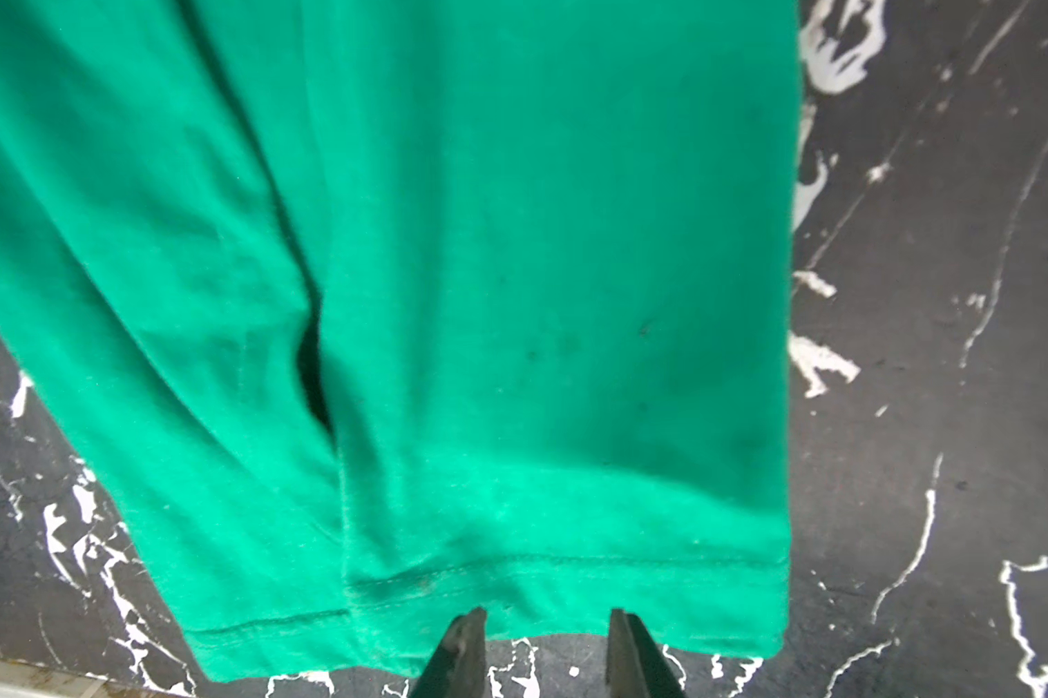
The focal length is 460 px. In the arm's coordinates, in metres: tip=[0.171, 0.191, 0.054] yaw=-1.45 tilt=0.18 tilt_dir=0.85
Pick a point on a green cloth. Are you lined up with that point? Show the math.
Green cloth: pixel (362, 219)
Going straight down, the gripper lands at: (567, 514)
Error right in the picture ~ -0.046 m
Error up in the picture ~ 0.075 m
Picture right, in the arm's axes = (cos(yaw), sin(yaw)) = (cos(-1.45), sin(-1.45)) = (0.121, -0.993)
Picture up, in the arm's axes = (-sin(yaw), cos(yaw)) = (0.993, 0.121)
Move = error right * picture right + error up * picture up = -0.046 * (0.121, -0.993) + 0.075 * (0.993, 0.121) = (0.069, 0.055) m
New position = tip + move = (0.171, 0.191) + (0.069, 0.055) = (0.240, 0.246) m
Length of the move = sqrt(0.069**2 + 0.055**2) = 0.088 m
Lined up (within 0.02 m)? 0.088 >= 0.02, so no
